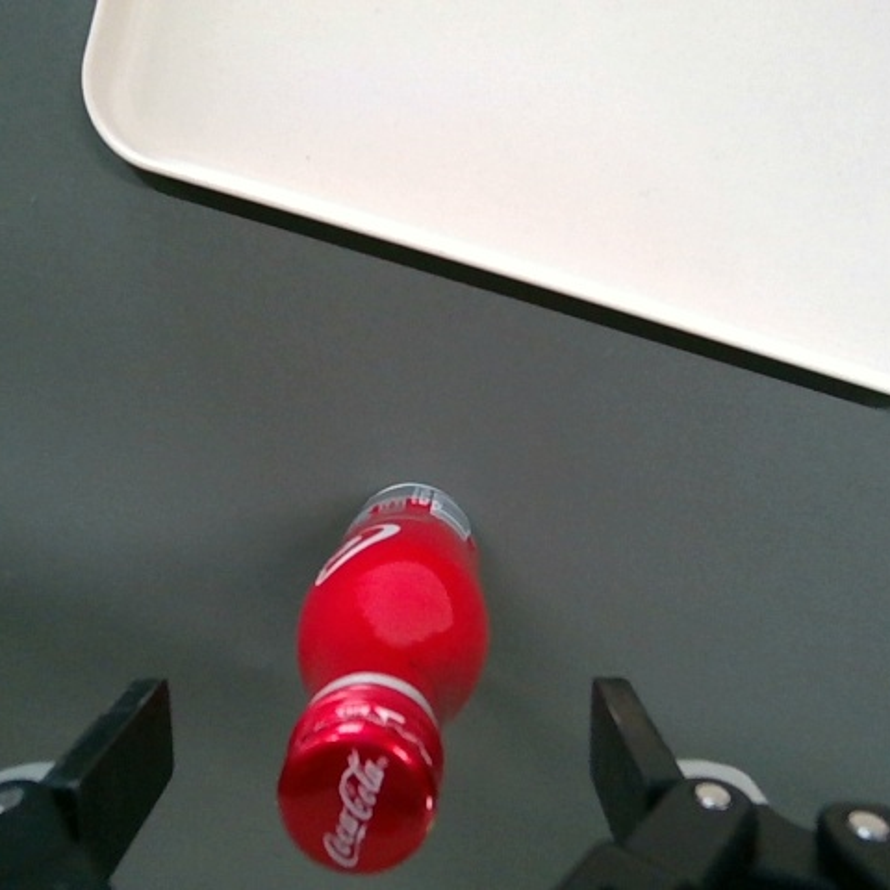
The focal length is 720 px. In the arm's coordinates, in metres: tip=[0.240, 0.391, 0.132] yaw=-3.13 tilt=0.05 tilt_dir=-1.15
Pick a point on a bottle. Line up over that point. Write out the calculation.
Bottle: pixel (395, 620)
Spot straight below the gripper: (373, 691)
Gap right in the image ≈ 0.004 m
Gap up in the image ≈ 0.011 m
Image right, in the arm's axes = (cos(yaw), sin(yaw)) = (cos(-3.13), sin(-3.13)) = (-1.000, -0.012)
Image up, in the arm's axes = (-sin(yaw), cos(yaw)) = (0.012, -1.000)
Move = gap right × image right + gap up × image up = 0.004 × (-1.000, -0.012) + 0.011 × (0.012, -1.000) = (-0.004, -0.011) m
Target = tip + move = (0.240, 0.391) + (-0.004, -0.011) = (0.236, 0.380) m
Distance to move = √((-0.004)² + (-0.011)²) = 0.012 m
Lined up before the move (within 0.02 m)? 0.012 < 0.02, so yes
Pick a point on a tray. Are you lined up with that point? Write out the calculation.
Tray: pixel (762, 177)
Spot straight below the gripper: (373, 691)
Gap right in the image ≈ 0.148 m
Gap up in the image ≈ 0.147 m
Image right, in the arm's axes = (cos(yaw), sin(yaw)) = (cos(-3.13), sin(-3.13)) = (-1.000, -0.012)
Image up, in the arm's axes = (-sin(yaw), cos(yaw)) = (0.012, -1.000)
Move = gap right × image right + gap up × image up = 0.148 × (-1.000, -0.012) + 0.147 × (0.012, -1.000) = (-0.146, -0.149) m
Target = tip + move = (0.240, 0.391) + (-0.146, -0.149) = (0.094, 0.242) m
Distance to move = √((-0.146)² + (-0.149)²) = 0.209 m
Lined up (within 0.02 m)? 0.209 ≥ 0.02, so no
